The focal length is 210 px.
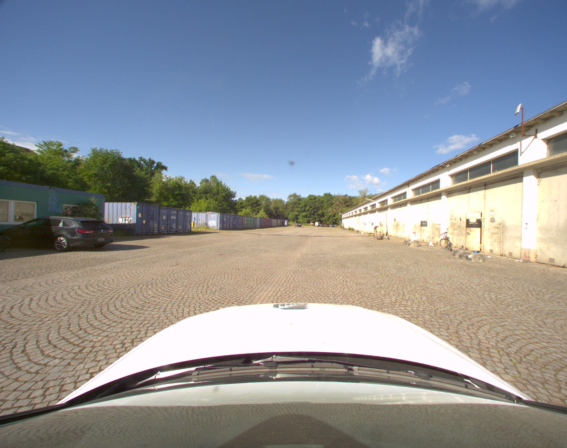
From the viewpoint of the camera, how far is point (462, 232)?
1289 centimetres

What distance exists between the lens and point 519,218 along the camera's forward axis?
9.14m

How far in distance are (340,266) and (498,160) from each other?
10065mm

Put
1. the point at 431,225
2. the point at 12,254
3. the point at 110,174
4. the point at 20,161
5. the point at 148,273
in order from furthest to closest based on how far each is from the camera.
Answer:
the point at 110,174 → the point at 20,161 → the point at 431,225 → the point at 12,254 → the point at 148,273

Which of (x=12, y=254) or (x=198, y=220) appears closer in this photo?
(x=12, y=254)

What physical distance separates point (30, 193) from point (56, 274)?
9.23 m

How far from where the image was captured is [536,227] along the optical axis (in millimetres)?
8421

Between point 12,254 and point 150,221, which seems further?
point 150,221

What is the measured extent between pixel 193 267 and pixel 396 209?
23.7 meters

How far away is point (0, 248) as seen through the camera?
8.37 metres

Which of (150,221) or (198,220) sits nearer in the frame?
(150,221)

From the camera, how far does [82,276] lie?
5.39 m

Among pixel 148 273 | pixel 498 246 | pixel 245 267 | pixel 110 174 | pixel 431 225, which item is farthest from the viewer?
pixel 110 174

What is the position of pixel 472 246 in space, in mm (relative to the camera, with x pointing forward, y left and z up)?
(11296, -9839, -1238)

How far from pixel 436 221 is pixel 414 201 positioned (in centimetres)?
430

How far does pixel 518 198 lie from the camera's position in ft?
30.4

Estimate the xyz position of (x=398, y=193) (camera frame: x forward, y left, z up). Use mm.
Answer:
(23575, -12323, 3170)

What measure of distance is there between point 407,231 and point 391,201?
617cm

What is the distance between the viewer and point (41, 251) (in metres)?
8.54

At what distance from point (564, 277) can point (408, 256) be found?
14.4 ft

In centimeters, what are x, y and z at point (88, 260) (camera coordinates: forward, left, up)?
(734, 687, -128)

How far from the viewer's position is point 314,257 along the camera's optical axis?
31.2 ft

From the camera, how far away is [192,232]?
77.5 feet
